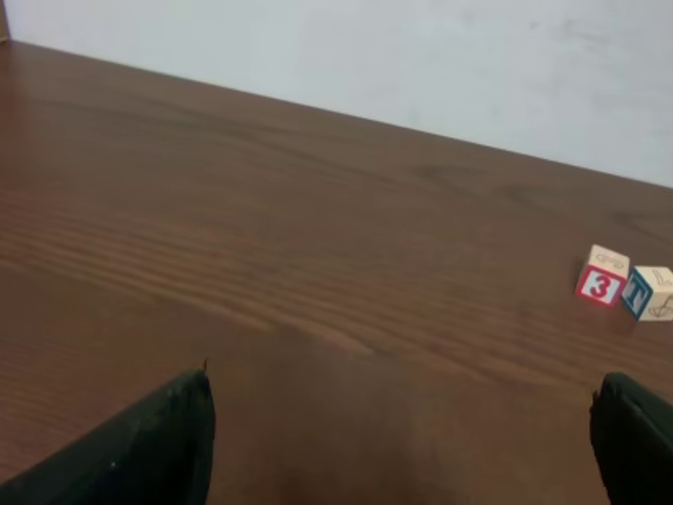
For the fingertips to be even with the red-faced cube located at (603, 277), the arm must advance 0.26 meters.
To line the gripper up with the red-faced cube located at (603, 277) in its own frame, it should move 0.15 meters to the right and 0.14 meters down.
